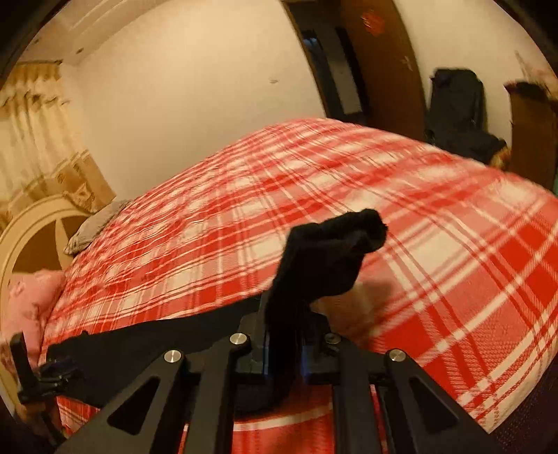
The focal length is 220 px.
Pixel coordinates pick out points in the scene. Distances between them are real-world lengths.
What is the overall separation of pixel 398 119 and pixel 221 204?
98.91 inches

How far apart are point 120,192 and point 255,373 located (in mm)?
2726

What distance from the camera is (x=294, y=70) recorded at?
1.808 metres

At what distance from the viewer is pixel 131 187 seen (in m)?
2.027

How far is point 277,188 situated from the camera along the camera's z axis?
0.507 meters

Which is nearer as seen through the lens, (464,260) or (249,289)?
(464,260)

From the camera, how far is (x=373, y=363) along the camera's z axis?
6.3 centimetres

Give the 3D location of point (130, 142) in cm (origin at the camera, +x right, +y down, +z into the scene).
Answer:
(-168.2, -109.0, 177.7)

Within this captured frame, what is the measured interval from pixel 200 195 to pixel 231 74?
6.243 ft

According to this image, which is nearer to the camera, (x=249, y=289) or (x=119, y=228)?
(x=249, y=289)

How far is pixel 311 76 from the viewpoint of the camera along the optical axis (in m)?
1.875

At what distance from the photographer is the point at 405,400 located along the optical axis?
0.041m

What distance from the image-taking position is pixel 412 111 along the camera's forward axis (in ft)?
5.575

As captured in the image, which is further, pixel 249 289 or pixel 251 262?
pixel 251 262

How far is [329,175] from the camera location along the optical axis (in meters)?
0.462

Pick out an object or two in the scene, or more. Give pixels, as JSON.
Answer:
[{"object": "pink pillow", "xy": [27, 308]}, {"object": "pants", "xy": [323, 259]}]

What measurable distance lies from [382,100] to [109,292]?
302.0 cm

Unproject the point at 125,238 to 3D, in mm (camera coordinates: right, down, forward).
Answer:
(-624, -6, 694)
